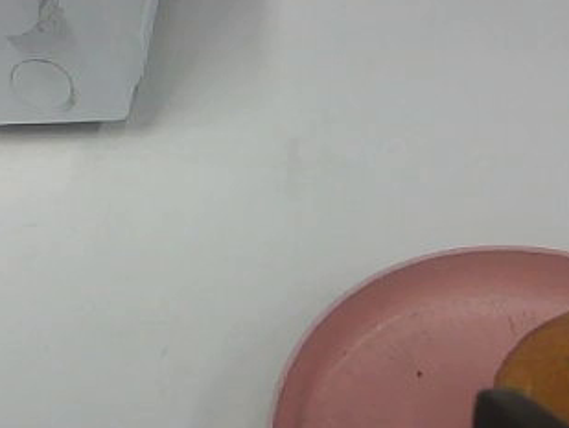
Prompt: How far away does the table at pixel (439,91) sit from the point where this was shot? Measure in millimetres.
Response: approx. 572 mm

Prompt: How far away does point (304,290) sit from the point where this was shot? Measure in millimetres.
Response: approx. 463 mm

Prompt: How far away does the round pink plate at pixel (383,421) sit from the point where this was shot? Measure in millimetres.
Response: approx. 403 mm

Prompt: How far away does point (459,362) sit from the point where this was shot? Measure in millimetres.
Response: approx. 424 mm

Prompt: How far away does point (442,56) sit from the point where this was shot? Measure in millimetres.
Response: approx. 597 mm

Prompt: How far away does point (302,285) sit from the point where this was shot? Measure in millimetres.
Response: approx. 465 mm

